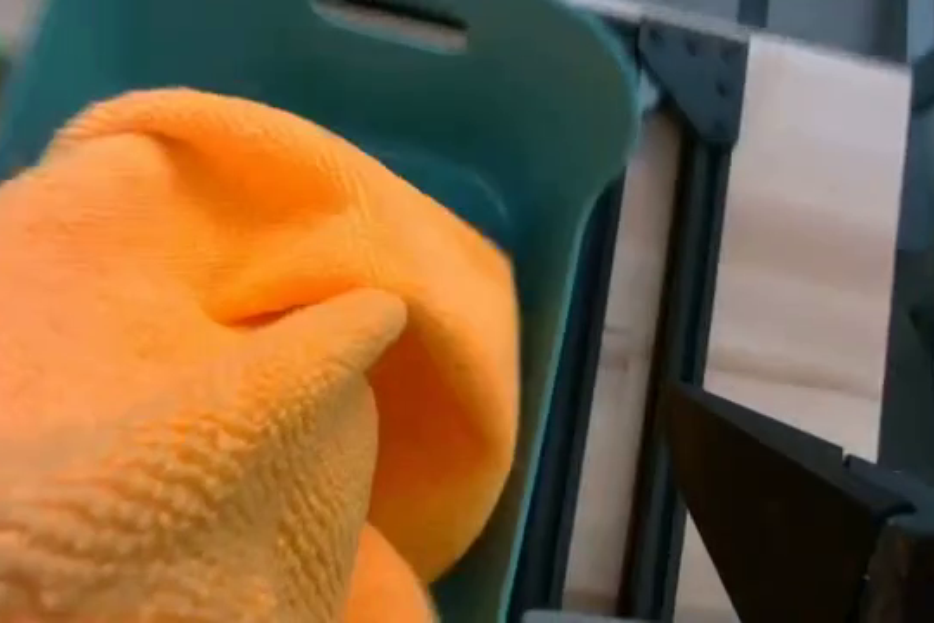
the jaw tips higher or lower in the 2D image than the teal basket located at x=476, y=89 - lower
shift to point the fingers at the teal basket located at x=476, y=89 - left 0.3 in; up 2.4 in
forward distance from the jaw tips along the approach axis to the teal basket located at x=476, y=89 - 6.1 in
